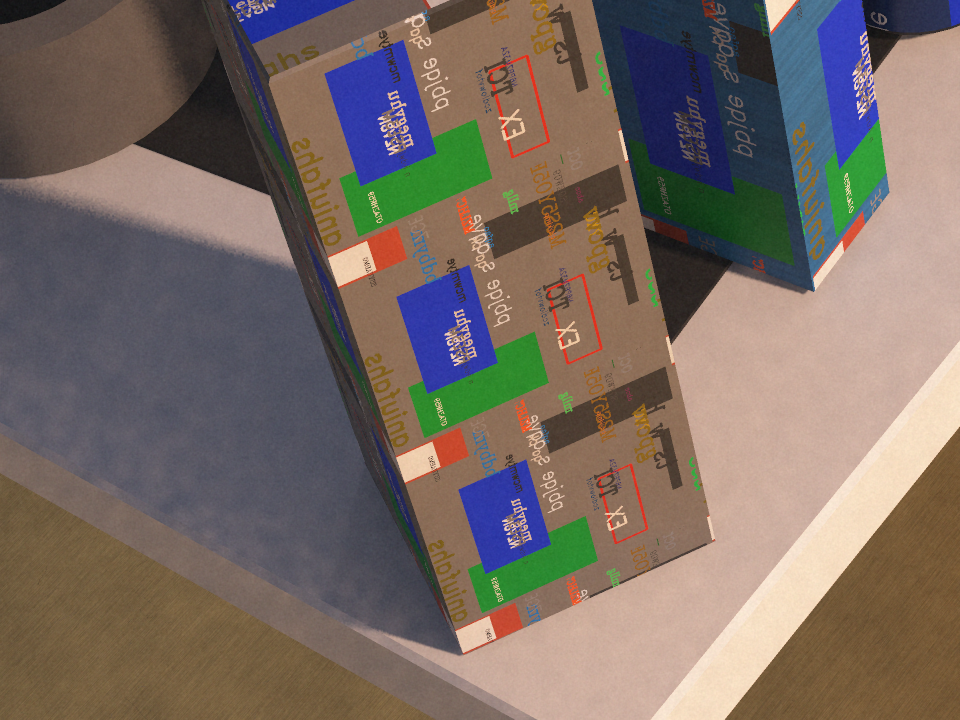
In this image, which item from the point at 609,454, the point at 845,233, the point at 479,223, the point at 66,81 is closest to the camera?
the point at 479,223

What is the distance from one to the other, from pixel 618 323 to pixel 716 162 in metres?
0.11

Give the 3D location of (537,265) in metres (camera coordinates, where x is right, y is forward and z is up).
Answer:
(0.013, 0.711, 0.021)

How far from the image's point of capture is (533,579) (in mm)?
785

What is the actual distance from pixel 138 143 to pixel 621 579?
0.23 meters

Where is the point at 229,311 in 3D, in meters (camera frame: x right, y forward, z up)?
(-0.069, 0.887, 0.013)

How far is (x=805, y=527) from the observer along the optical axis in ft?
2.63

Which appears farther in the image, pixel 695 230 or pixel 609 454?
pixel 695 230

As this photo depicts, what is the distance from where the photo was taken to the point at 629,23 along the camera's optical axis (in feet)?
2.65

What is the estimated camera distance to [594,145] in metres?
0.69

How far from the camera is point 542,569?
0.78 meters

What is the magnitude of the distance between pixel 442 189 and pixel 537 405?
7.8 centimetres

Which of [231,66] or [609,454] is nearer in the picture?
[231,66]

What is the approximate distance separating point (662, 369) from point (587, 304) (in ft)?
0.11

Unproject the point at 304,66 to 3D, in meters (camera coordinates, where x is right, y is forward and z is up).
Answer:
(-0.035, 0.646, 0.059)

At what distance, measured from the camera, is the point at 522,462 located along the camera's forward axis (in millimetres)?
754

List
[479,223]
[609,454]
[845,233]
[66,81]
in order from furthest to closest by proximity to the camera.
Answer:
[66,81] → [845,233] → [609,454] → [479,223]

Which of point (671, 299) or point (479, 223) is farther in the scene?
point (671, 299)

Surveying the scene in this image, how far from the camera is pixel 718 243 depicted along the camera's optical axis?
0.86 metres

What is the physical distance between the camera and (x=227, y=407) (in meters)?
0.86

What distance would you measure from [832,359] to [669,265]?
0.06 m

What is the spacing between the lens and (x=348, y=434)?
2.788ft

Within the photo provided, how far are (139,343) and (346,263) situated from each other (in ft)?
0.68
